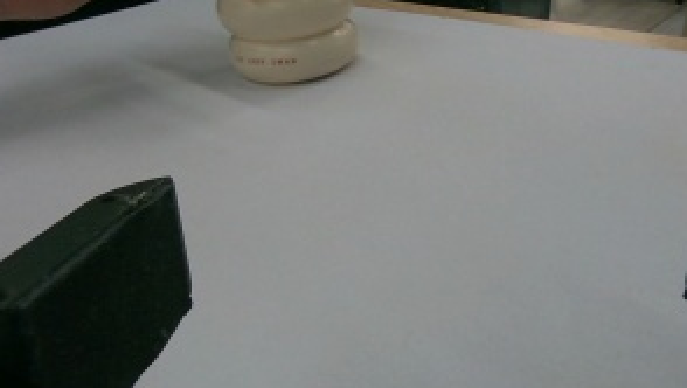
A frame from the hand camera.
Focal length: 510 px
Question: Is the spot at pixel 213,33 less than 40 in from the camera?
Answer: Yes.

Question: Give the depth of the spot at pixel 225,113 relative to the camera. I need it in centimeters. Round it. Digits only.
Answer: 36

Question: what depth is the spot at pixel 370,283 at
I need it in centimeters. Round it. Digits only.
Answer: 20

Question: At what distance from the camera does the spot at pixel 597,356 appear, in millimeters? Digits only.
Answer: 155

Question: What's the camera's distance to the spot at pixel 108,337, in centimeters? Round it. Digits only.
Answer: 7

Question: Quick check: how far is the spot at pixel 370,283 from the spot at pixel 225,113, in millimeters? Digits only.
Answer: 208

